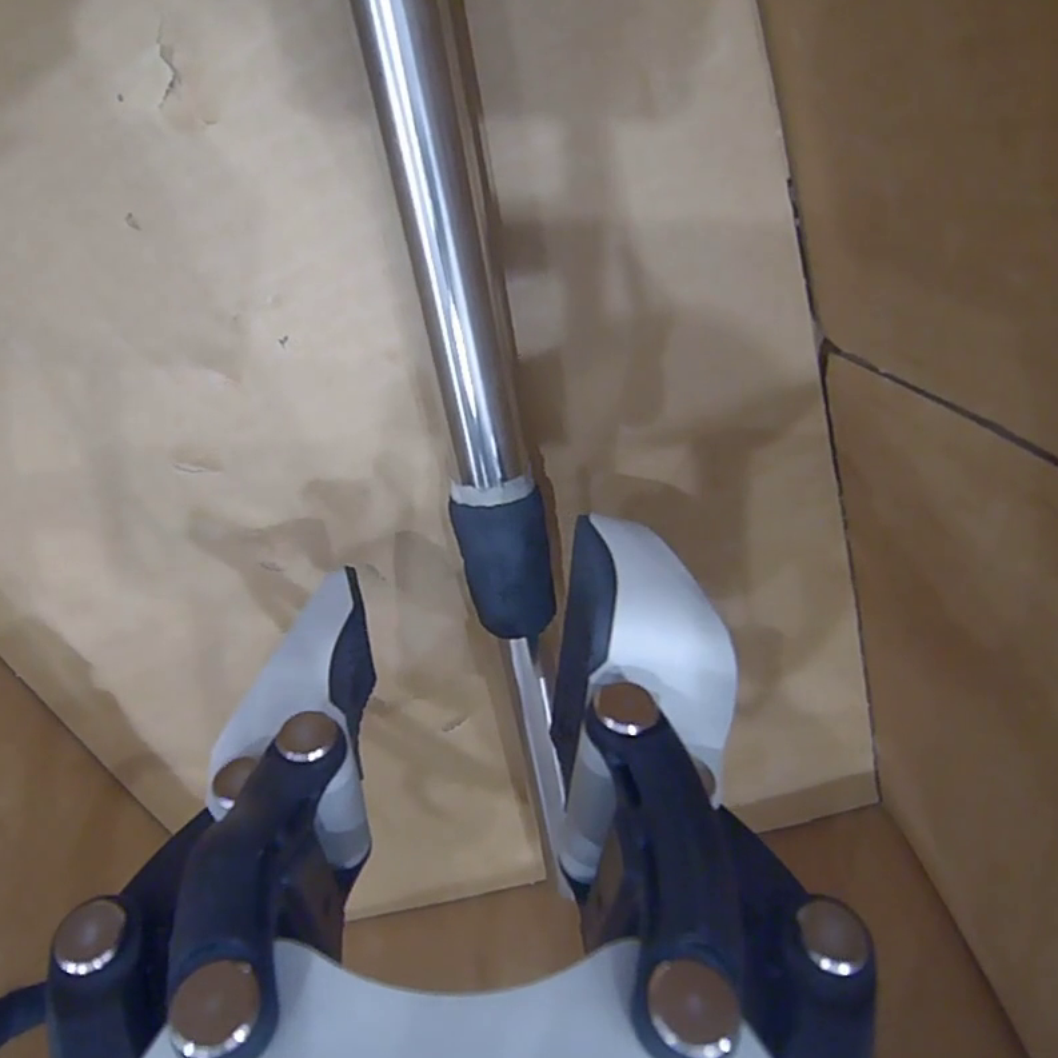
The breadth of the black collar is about 0.7 in.
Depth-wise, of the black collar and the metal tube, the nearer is the metal tube.
